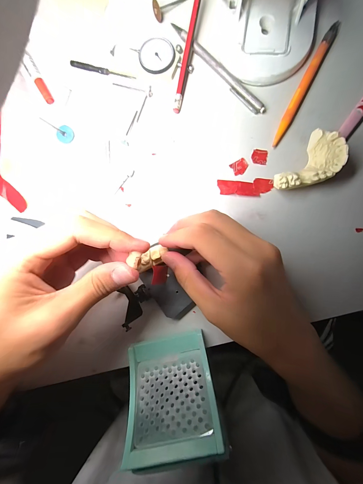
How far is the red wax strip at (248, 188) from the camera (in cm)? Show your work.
Edge pixels: (217, 186), (273, 186)
True size across the line of sight ≈ 5.8 cm
Size in pixels = 273 - 217 = 56 px
Focal length ≈ 220 px
Depth = focal length · true size / size in pixels = 220 · 5.8 / 56 = 22.8 cm
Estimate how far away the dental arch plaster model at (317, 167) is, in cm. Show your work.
Edge pixels: (337, 131), (286, 189)
True size across the line of sight ≈ 7.4 cm
Size in pixels = √((337 - 286)² + (189 - 131)²) = 77 px
Depth = focal length · true size / size in pixels = 220 · 7.4 / 77 = 21.1 cm
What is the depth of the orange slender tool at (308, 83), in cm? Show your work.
Edge pixels: (337, 21), (273, 147)
True size across the line of sight ≈ 14.5 cm
Size in pixels = √((337 - 273)² + (147 - 21)²) = 141 px
Depth = focal length · true size / size in pixels = 220 · 14.5 / 141 = 22.6 cm
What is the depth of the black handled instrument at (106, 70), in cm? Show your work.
Edge pixels: (70, 63), (135, 79)
True size across the line of sight ≈ 7.5 cm
Size in pixels = √((135 - 70)² + (79 - 63)²) = 67 px
Depth = focal length · true size / size in pixels = 220 · 7.5 / 67 = 24.6 cm
